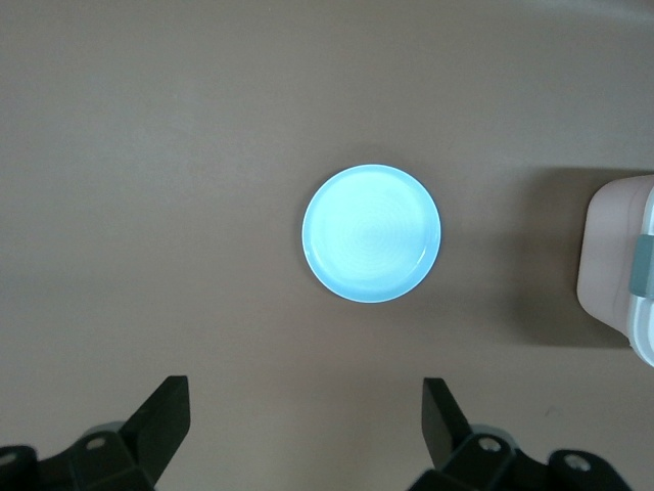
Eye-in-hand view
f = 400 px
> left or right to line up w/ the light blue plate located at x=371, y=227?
right
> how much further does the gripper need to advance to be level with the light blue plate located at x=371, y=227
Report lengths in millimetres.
385
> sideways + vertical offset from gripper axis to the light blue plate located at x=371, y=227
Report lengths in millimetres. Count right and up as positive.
66, 59
